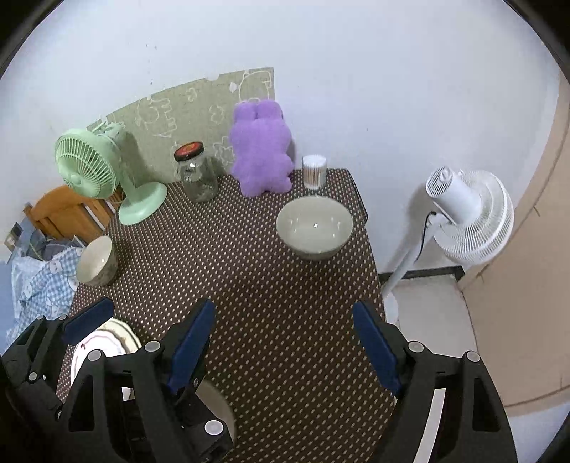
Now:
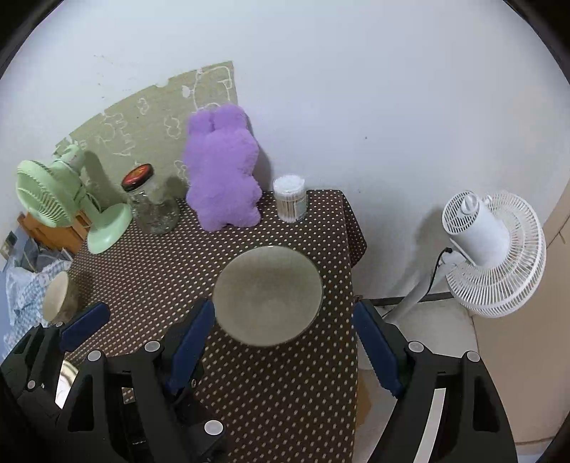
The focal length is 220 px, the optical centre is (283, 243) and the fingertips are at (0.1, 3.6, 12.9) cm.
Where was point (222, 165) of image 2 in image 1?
[264, 144]
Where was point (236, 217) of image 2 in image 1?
[272, 184]
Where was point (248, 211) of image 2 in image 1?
[282, 180]
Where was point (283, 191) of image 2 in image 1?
[310, 164]
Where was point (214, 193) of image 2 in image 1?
[257, 166]
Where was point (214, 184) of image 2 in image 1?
[257, 158]
